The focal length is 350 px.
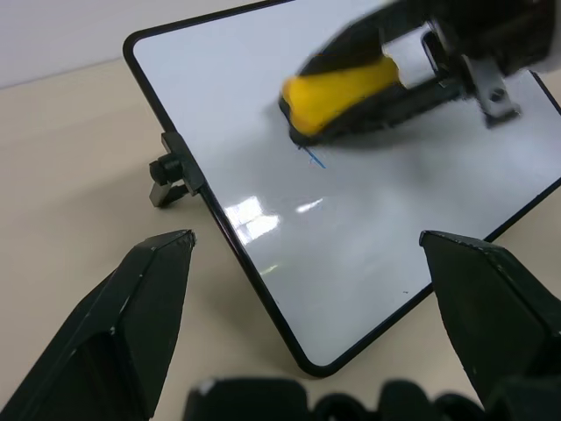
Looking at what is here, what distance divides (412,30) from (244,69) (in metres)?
0.09

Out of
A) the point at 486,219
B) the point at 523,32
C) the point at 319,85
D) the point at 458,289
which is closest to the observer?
the point at 458,289

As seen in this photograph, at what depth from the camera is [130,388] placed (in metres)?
0.07

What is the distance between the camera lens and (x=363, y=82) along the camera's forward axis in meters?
0.18

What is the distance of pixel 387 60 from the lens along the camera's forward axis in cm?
18.5

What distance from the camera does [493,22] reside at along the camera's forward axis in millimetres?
140

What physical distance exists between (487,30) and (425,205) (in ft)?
0.32

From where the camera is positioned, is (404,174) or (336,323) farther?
(404,174)

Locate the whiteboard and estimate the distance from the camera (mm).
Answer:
[264,97], 196 mm

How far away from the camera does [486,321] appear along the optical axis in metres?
0.07

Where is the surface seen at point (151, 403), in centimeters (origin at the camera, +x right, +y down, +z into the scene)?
(-2.7, 4.0, 7.1)

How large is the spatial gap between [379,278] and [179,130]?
0.428 ft

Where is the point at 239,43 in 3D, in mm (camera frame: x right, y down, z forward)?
(-24, -99, 202)

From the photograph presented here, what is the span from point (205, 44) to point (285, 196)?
99 mm

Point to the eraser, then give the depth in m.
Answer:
(344, 88), 0.181 m

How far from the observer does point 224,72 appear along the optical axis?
0.19 meters

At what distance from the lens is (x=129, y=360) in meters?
0.06

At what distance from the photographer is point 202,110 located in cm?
18.4

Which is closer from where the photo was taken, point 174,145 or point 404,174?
point 174,145
